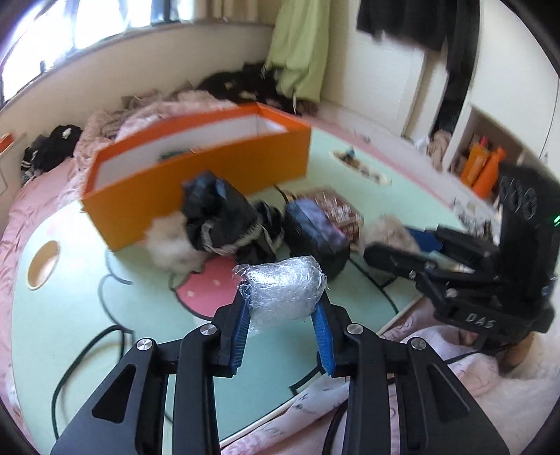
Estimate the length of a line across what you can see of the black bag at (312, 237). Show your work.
Actual span ≈ 5.9 cm
Endpoints: (285, 207), (341, 270)
Apparent span = √((341 - 285)² + (270 - 207)²) = 84 px
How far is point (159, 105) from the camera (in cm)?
53.0
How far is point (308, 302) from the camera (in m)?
0.099
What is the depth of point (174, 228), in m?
0.149
